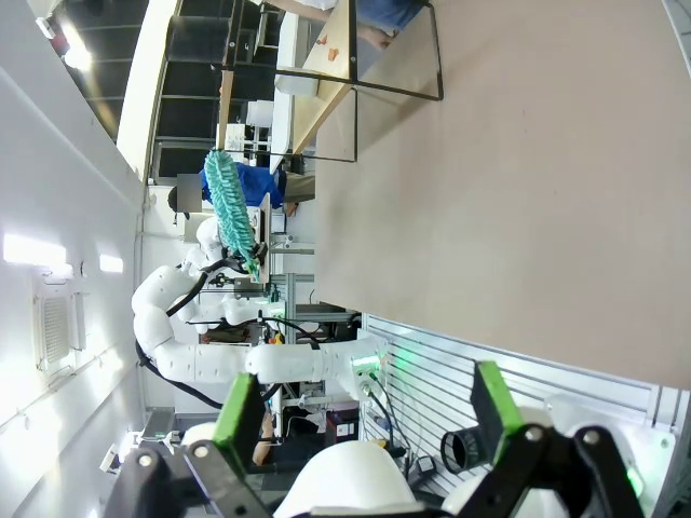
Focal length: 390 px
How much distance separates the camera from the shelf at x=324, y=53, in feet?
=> 2.1
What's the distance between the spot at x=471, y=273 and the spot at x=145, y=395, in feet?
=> 20.6
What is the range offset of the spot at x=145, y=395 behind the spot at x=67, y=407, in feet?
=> 9.6
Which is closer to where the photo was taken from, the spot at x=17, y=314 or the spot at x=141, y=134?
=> spot at x=17, y=314
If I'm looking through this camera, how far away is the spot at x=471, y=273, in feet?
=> 1.7
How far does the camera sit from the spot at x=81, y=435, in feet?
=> 9.1
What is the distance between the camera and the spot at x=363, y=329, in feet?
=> 4.2
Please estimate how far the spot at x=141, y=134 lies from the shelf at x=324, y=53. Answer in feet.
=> 18.1
